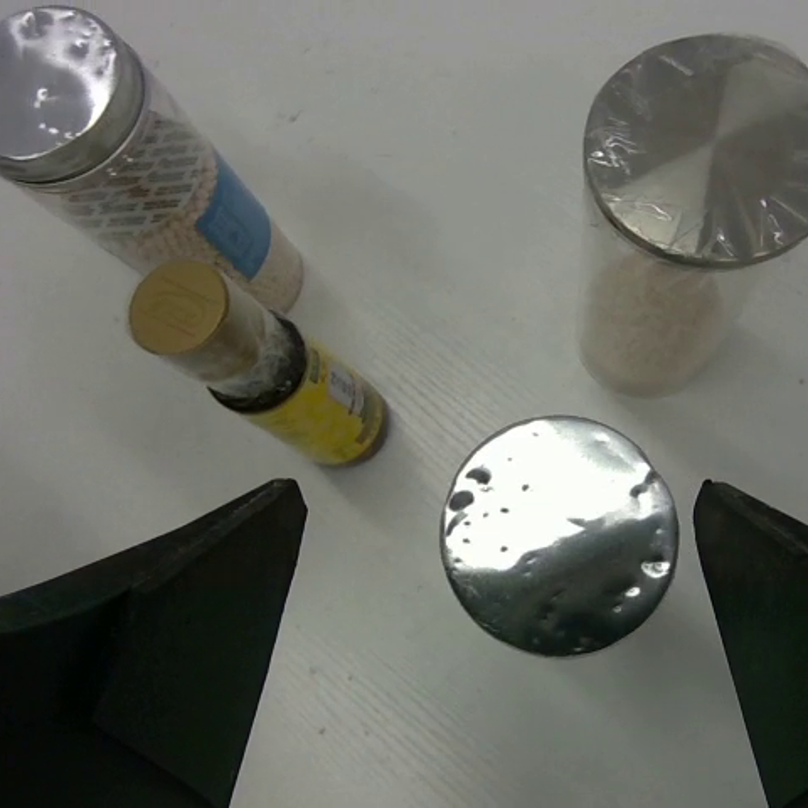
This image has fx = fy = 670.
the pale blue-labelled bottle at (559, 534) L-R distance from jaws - 1.5 cm to the right
